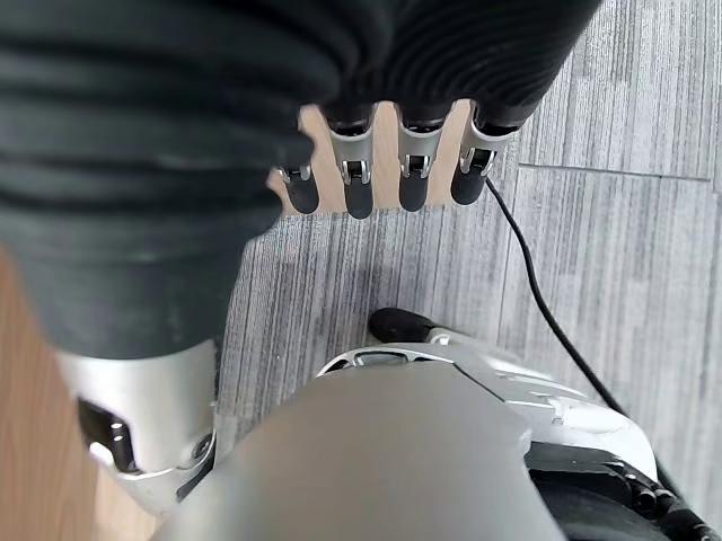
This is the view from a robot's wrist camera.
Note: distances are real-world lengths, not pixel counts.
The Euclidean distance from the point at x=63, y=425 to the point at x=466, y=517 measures 632 mm.
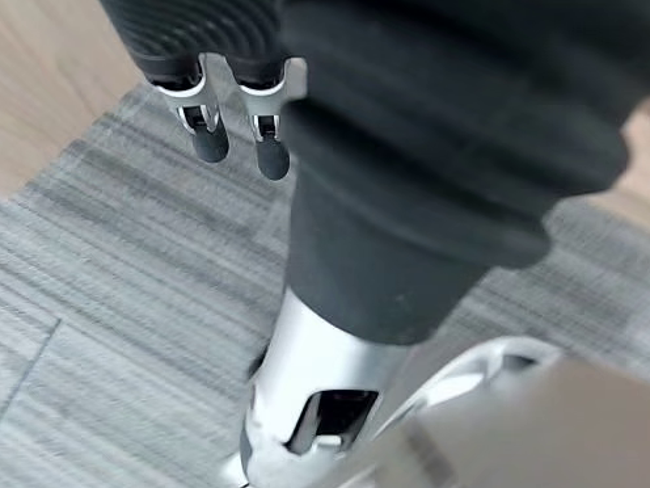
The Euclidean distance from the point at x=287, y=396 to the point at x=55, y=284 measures 528 mm.
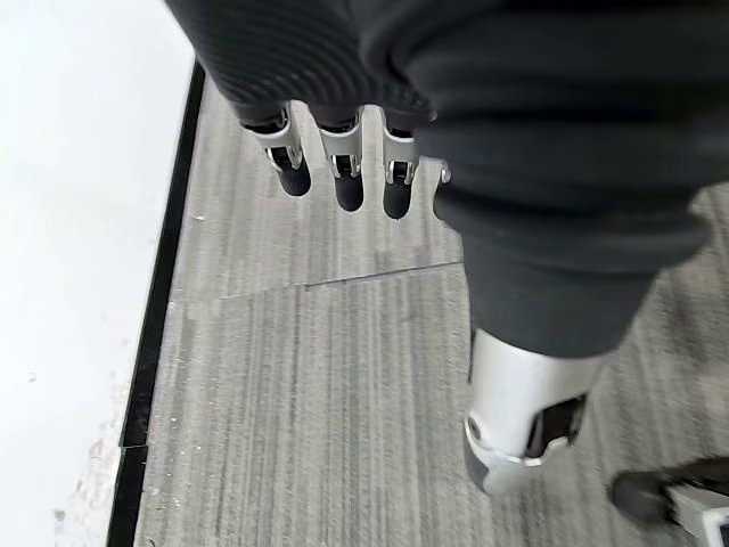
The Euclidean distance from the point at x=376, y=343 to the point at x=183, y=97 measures 712 mm.
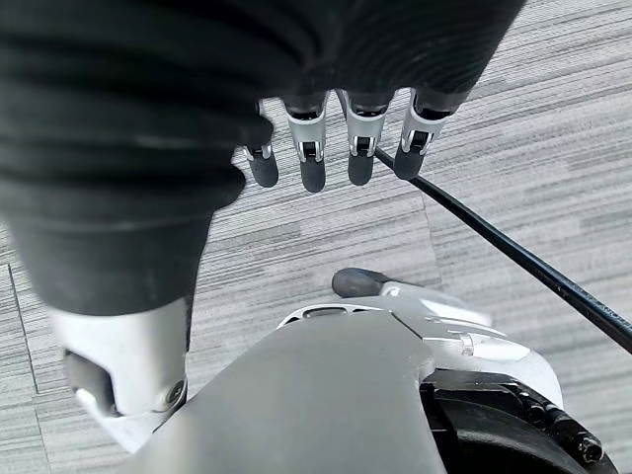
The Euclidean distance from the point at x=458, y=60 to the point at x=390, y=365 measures 98 mm.
